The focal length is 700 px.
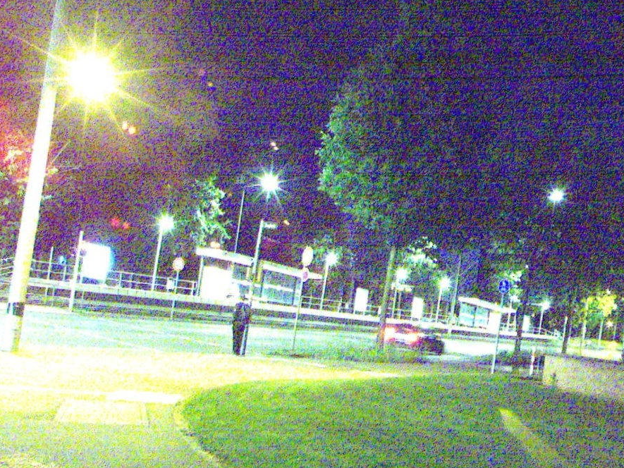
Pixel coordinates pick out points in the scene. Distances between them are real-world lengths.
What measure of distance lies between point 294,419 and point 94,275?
118ft

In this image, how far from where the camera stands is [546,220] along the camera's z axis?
33.6 m

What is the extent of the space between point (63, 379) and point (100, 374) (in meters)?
1.00

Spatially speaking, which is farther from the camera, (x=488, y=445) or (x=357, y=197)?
(x=357, y=197)

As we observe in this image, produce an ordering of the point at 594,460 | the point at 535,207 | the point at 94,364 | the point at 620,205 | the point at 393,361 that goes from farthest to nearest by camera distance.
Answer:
the point at 620,205 > the point at 535,207 > the point at 393,361 > the point at 94,364 > the point at 594,460

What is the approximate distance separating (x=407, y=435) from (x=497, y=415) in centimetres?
103

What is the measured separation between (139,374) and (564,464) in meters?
8.16

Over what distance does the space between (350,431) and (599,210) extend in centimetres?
3332

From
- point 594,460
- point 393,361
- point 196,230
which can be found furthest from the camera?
point 196,230

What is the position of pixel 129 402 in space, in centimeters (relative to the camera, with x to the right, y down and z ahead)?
(-233, 208, 892)

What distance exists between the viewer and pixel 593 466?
5428mm

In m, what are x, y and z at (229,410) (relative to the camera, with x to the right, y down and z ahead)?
(-0.98, 2.03, 8.23)

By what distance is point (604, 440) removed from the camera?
234 inches

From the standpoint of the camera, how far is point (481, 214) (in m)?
25.0

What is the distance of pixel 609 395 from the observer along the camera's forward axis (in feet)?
24.9

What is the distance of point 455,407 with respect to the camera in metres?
7.15

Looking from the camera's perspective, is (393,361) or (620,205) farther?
(620,205)

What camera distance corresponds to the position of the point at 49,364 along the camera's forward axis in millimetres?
12313

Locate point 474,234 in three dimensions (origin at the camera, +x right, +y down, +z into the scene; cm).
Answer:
(597, 0, 2518)

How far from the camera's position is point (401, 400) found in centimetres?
777

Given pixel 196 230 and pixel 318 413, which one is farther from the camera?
pixel 196 230

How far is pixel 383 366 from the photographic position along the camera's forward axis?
20.9 metres

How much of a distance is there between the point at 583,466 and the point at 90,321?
2294 cm
